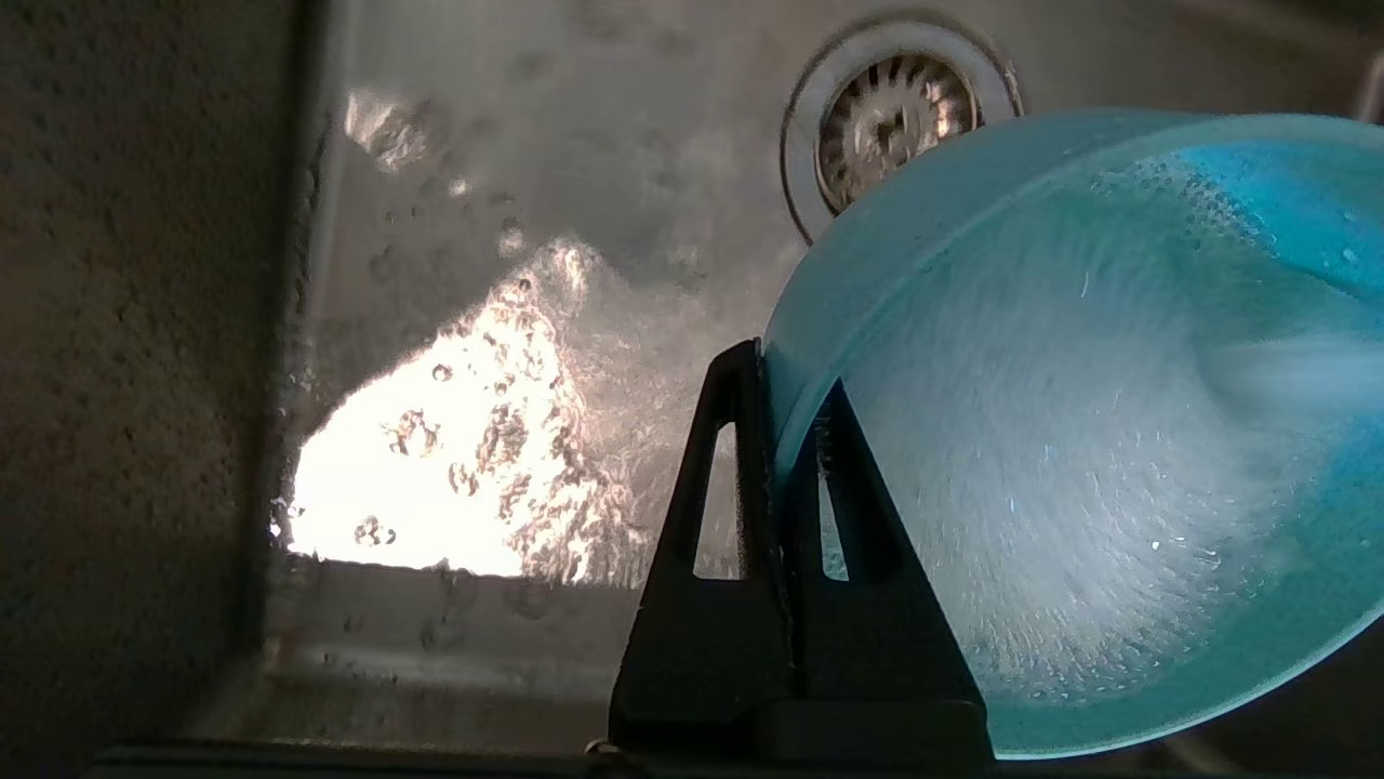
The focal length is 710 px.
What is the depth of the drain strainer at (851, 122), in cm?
30.7
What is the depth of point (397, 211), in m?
0.260
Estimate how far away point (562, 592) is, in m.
0.311
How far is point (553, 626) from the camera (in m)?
0.313
